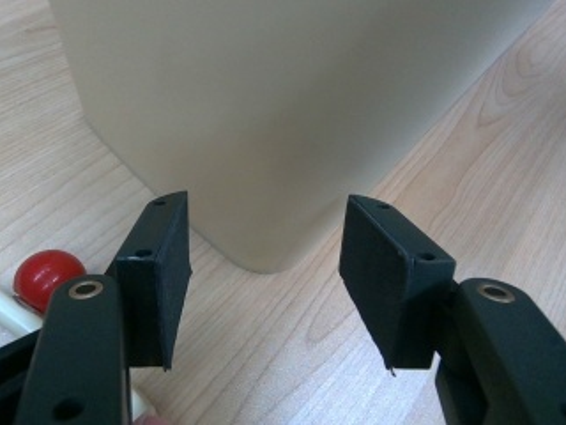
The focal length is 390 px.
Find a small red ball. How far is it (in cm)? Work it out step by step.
Location: (46, 275)
Edge pixels: (19, 300), (68, 253)
Size in pixels = √((68 - 19)² + (300 - 253)²) = 68 px
Real size ≈ 2.3 cm
Depth = focal length × real size / size in pixels = 390 × 2.3 / 68 = 13.2 cm
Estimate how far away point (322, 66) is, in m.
0.079
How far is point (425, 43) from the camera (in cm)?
6.9
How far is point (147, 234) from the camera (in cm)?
8.2
